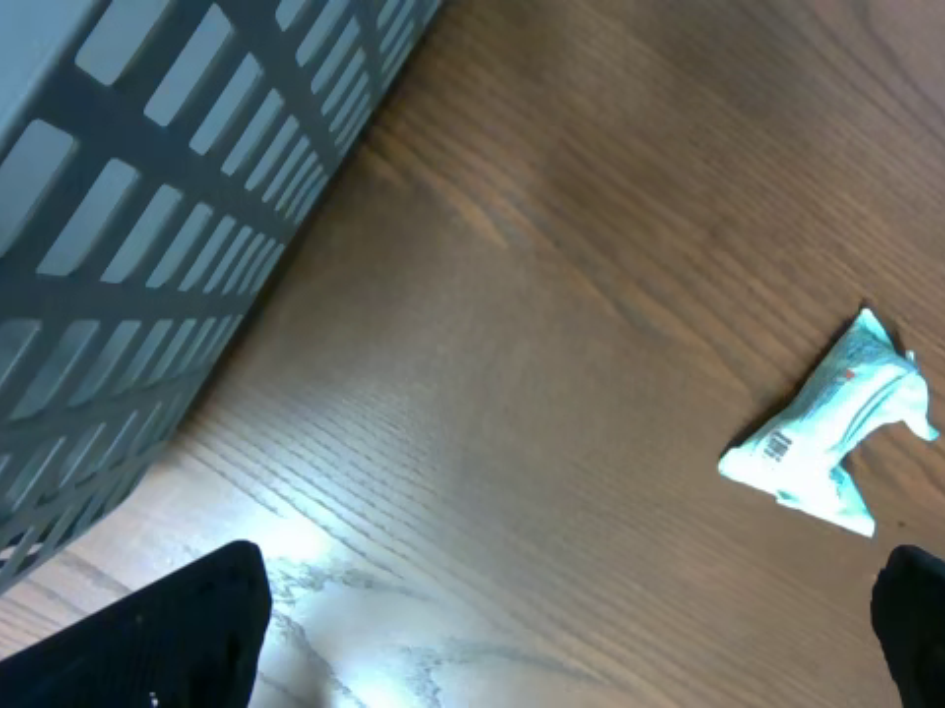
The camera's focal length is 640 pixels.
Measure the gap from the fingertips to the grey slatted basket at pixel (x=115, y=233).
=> 5.0 inches
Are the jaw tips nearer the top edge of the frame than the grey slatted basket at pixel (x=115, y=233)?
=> no
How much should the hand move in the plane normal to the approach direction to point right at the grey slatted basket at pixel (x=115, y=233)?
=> left by 4.0 inches, up by 1.4 inches
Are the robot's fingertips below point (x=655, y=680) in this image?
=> no
